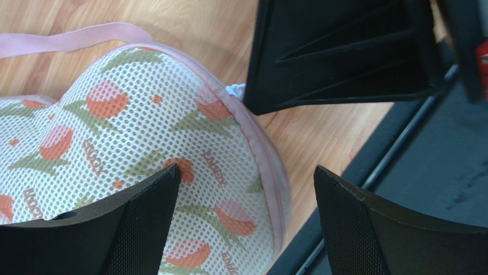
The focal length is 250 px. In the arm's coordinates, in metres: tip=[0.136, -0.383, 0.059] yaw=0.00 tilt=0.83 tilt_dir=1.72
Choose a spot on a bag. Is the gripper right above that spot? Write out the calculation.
Bag: at (146, 115)
Going straight down, the gripper lands at: (246, 171)
Offset right in the image ~ -0.057 m
Offset up in the image ~ 0.034 m
Image right, in the arm's axes = (cos(yaw), sin(yaw)) = (cos(0.00), sin(0.00)) = (1.000, 0.000)
Image up, in the arm's axes = (-sin(yaw), cos(yaw)) = (0.000, 1.000)
Move = offset right * image right + offset up * image up = -0.057 * (1.000, 0.000) + 0.034 * (0.000, 1.000) = (-0.057, 0.034) m
Target = tip + move = (0.136, -0.383) + (-0.057, 0.034) = (0.079, -0.349) m
Distance to move = sqrt((-0.057)**2 + 0.034**2) = 0.066 m
Lined up (within 0.02 m)? 0.066 >= 0.02, so no
